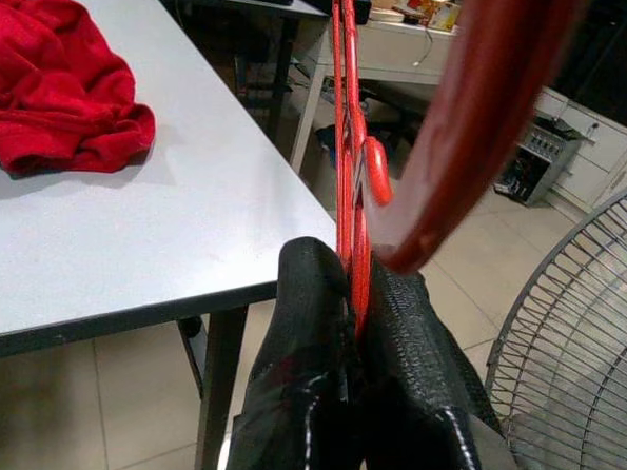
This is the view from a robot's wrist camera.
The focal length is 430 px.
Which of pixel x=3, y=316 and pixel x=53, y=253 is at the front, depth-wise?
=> Pixel x=3, y=316, it seems.
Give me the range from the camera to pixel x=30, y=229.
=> The camera is 247 mm from pixel x=30, y=229.
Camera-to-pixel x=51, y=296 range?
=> The depth is 218 mm.
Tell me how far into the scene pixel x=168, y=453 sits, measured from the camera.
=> Pixel x=168, y=453 sits about 880 mm away.
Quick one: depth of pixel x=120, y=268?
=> It's 244 mm away.
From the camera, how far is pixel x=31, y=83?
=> The camera is 280 mm from pixel x=31, y=83.
